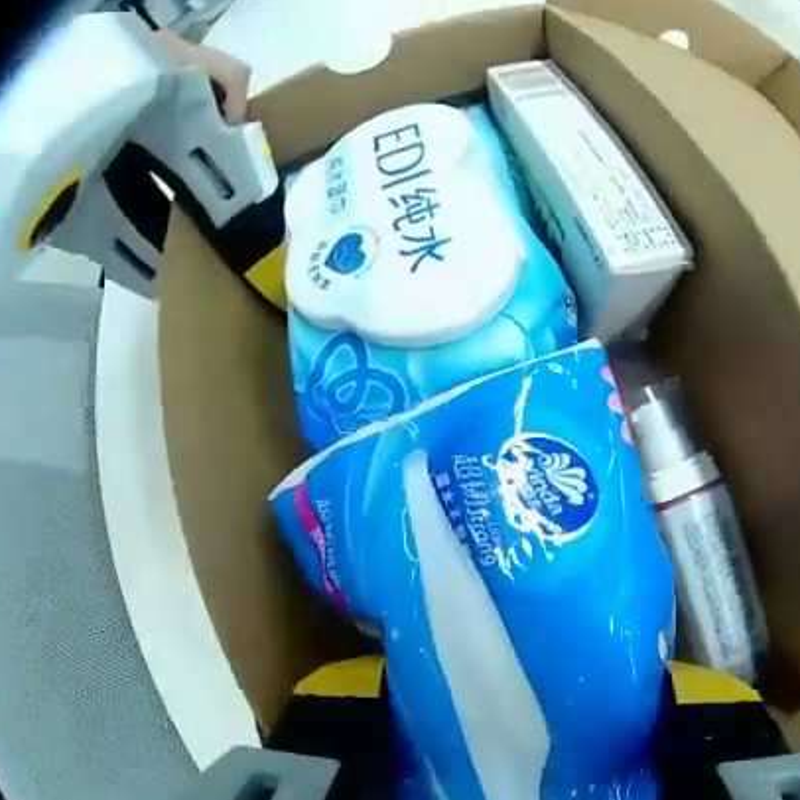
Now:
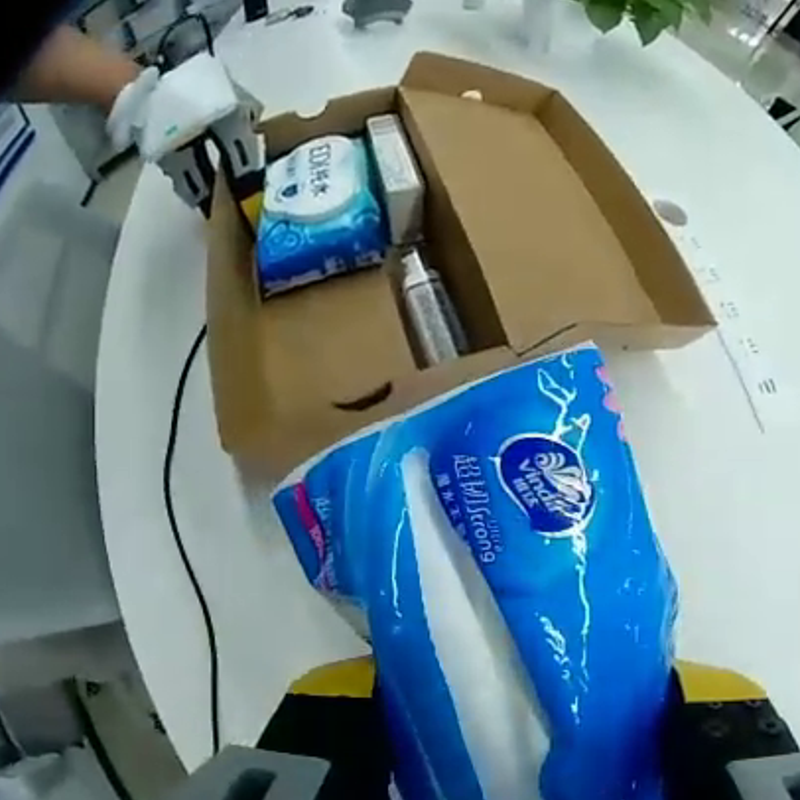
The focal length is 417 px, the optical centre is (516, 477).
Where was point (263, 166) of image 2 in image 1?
[273, 189]
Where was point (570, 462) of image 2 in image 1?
moved
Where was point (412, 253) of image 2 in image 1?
[650, 393]
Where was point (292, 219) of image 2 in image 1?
[371, 338]
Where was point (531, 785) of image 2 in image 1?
moved
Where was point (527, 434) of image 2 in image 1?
moved
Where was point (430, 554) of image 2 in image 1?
moved
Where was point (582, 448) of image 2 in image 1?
moved
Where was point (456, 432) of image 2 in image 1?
moved
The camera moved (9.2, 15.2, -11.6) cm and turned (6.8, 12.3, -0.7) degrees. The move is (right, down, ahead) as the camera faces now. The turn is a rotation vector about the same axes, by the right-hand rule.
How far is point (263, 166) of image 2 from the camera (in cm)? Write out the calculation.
In image 1: (273, 189)
Lens distortion: too large to triangulate
Estimated depth ≈ 21.0 cm
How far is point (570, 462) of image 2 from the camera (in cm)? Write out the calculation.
In image 1: it moved, so can't triangulate
Estimated depth ≈ 7.8 cm
